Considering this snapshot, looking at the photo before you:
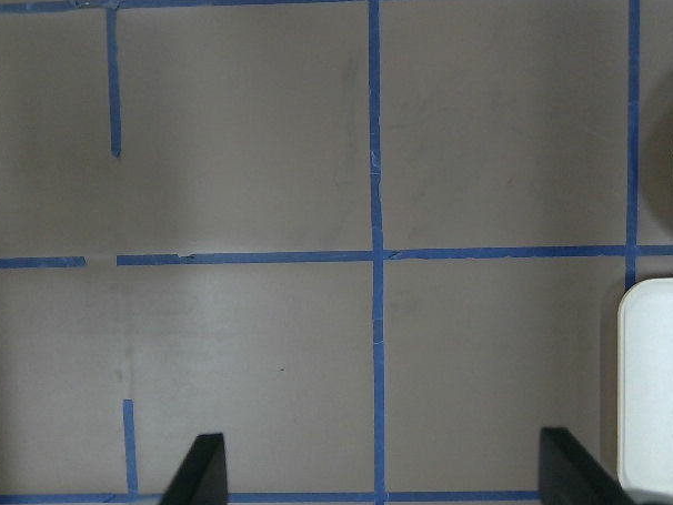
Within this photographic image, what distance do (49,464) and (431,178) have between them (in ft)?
1.548

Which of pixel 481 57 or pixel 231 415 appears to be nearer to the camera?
pixel 481 57

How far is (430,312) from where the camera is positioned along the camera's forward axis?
0.492 meters

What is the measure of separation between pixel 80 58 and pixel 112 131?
0.074 m

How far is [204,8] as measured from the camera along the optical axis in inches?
18.83

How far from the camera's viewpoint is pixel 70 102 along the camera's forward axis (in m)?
0.488

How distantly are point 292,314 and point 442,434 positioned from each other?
0.613 feet

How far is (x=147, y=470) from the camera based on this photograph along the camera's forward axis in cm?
51.3

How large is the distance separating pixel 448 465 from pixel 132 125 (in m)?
0.445

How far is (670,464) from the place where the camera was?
49.2 cm

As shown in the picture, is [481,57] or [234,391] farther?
[234,391]

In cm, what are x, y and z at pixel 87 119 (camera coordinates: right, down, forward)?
(-23.5, -12.6, 48.9)

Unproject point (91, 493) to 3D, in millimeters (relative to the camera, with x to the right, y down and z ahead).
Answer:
(-246, 242, 517)

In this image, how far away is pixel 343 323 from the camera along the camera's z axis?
0.496 metres

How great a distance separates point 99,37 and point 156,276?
230 mm

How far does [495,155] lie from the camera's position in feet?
1.573

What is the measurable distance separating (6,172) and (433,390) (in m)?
0.460

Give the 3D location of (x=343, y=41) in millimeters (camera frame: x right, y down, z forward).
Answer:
(7, -194, 476)

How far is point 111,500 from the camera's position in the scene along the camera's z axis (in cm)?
51.7

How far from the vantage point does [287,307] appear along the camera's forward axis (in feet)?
1.629
